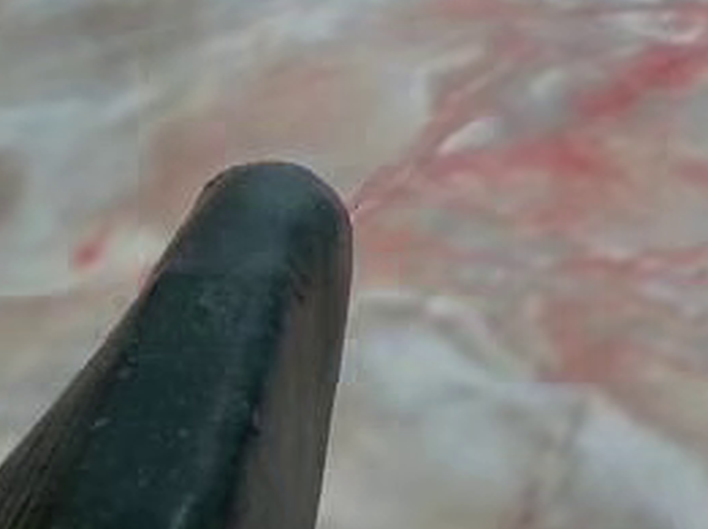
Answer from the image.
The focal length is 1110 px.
What's the depth of the point at (69, 427) in this frame? Say it as you would aloud.

Sixty-seven millimetres.

Between the point at (101, 383) and the point at (638, 240), which is further from where the shot was taken?

The point at (638, 240).

Tell me the distance from the camera to the point at (533, 188). Say it as you would aloud.

Three hundred forty-nine millimetres.

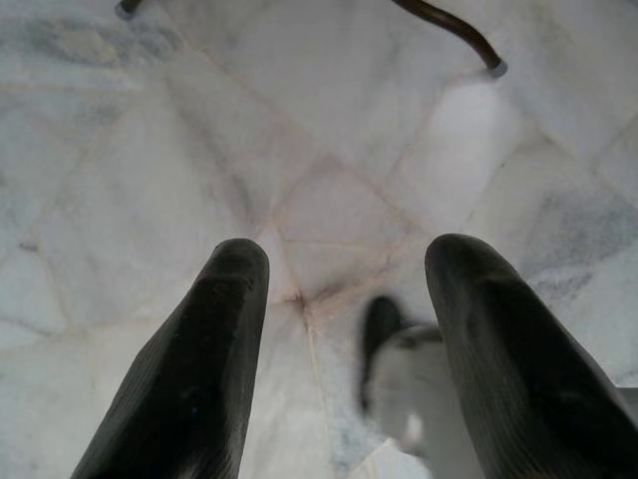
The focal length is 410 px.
What's the depth of the point at (477, 298) in this frame? Say it as you would aloud.

Seventy-five millimetres.

Tell me the distance from the camera to the point at (143, 236). Say it as you would aloud.

Six hundred fifty-eight millimetres.

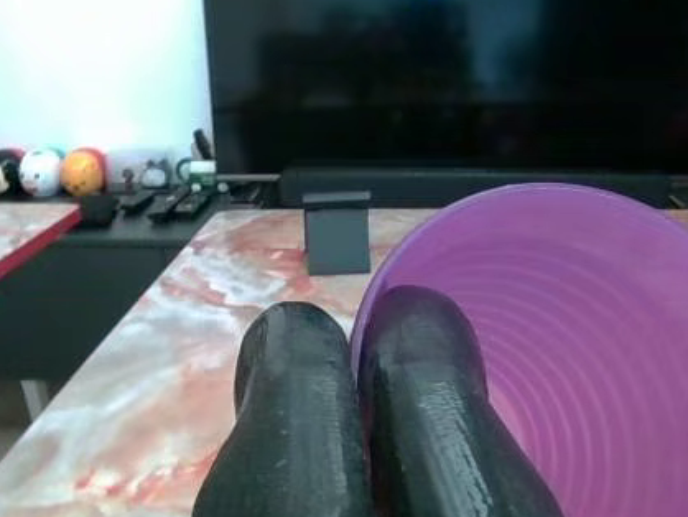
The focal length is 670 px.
What's the depth of the point at (45, 432) in this frame? Say it as you would aloud.

Four hundred thirty-two millimetres.

Tell me the distance from the camera to the point at (672, 453). Say it as you would aloud.

One hundred twenty-one millimetres.

